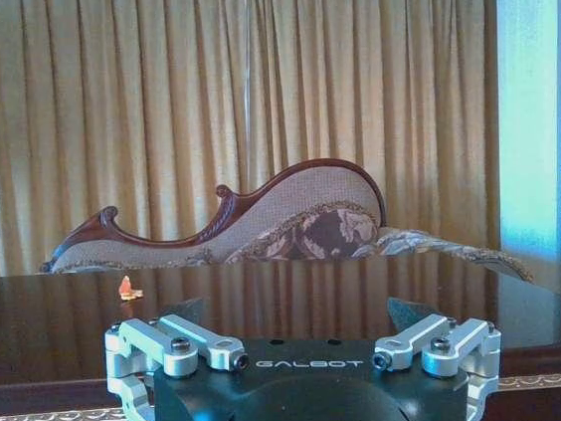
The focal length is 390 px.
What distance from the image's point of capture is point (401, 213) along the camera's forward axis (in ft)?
8.302

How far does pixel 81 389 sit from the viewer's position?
319 millimetres

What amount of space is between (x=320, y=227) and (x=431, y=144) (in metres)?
1.251

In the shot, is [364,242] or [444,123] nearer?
[364,242]

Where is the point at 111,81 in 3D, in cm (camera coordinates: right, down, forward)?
(-101.0, -77.6, 231.6)

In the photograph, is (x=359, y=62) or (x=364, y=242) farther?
(x=359, y=62)

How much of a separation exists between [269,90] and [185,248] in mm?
1129

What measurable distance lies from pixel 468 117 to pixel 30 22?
2742 millimetres

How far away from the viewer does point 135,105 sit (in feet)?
7.645

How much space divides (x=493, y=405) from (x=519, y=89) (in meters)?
2.032

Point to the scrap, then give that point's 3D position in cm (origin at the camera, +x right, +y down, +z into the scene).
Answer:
(127, 289), at (-21.2, 10.9, 53.5)

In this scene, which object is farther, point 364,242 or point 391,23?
point 391,23

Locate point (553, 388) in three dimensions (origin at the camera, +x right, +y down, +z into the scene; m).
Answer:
(0.246, 0.161, 0.347)

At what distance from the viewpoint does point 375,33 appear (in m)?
2.431

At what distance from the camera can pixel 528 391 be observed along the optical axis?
1.136 ft

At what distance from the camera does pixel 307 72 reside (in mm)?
2431

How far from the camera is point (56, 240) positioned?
7.716 ft

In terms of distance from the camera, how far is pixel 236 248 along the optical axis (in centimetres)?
183.5
